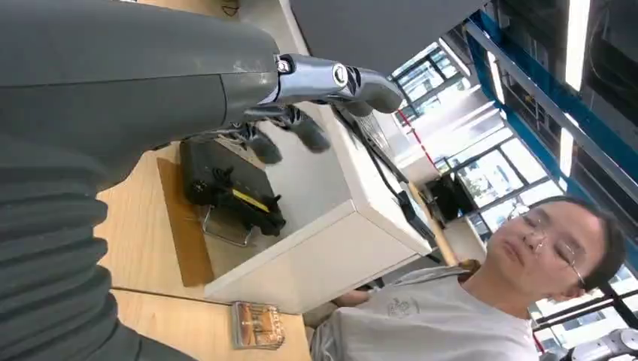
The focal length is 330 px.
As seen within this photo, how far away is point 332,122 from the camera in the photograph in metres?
0.37

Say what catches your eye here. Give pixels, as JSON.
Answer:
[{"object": "small tray", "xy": [257, 326]}]

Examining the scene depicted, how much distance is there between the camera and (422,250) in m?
0.41

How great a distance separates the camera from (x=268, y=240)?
1.849 feet

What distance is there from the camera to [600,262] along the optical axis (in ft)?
1.54
